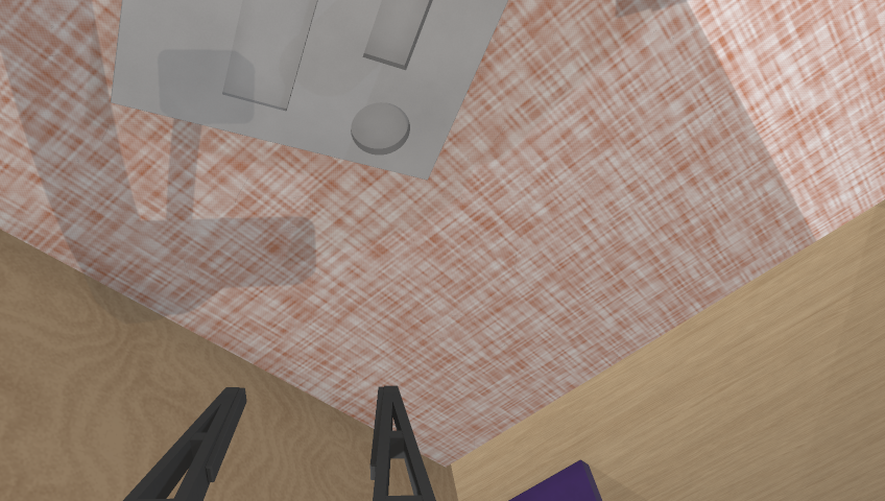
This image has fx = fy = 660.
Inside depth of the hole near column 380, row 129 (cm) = 0.8 cm
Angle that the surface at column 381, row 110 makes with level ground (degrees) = 0°
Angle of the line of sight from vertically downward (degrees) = 41°
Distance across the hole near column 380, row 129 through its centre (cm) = 4.0 cm
